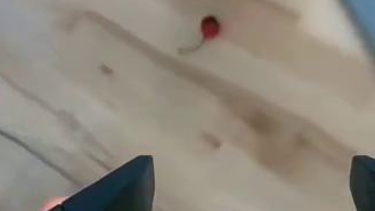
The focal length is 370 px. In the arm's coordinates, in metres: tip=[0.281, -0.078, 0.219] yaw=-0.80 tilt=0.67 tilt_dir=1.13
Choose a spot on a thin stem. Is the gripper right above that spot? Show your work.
Thin stem: at (194, 48)
Where the gripper would land: (311, 196)
Error right in the picture ≈ -0.112 m
Error up in the picture ≈ 0.149 m
Picture right, in the arm's axes = (cos(yaw), sin(yaw)) = (cos(-0.80), sin(-0.80)) = (0.697, -0.717)
Picture up, in the arm's axes = (-sin(yaw), cos(yaw)) = (0.717, 0.697)
Move = error right * picture right + error up * picture up = -0.112 * (0.697, -0.717) + 0.149 * (0.717, 0.697) = (0.029, 0.184) m
New position = tip + move = (0.281, -0.078) + (0.029, 0.184) = (0.310, 0.106) m
Distance to move = sqrt(0.029^2 + 0.184^2) = 0.186 m
Lined up (within 0.02 m)? 0.186 >= 0.02, so no
